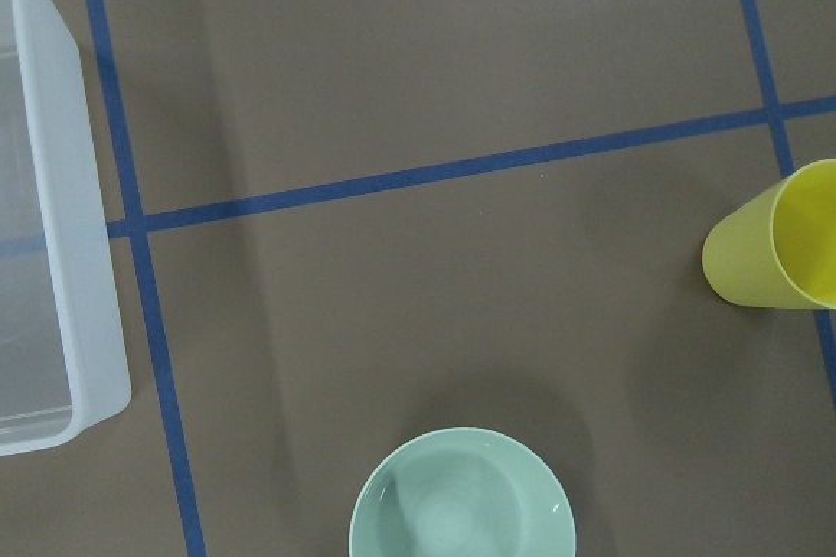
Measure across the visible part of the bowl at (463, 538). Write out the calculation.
True span ≈ 11.8 cm
Edge pixels: (349, 544), (574, 544)
Apparent span = 574 - 349 = 225 px
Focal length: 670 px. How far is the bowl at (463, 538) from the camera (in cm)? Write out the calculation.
Distance from the camera = focal length * true span / apparent span = 670 * 11.8 / 225 = 35.1 cm
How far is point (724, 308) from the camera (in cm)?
40.7
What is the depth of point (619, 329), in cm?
40.1
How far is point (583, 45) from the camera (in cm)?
40.8
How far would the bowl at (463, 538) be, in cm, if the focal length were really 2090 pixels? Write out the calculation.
Distance from the camera = focal length * true span / apparent span = 2090 * 11.8 / 225 = 109.6 cm
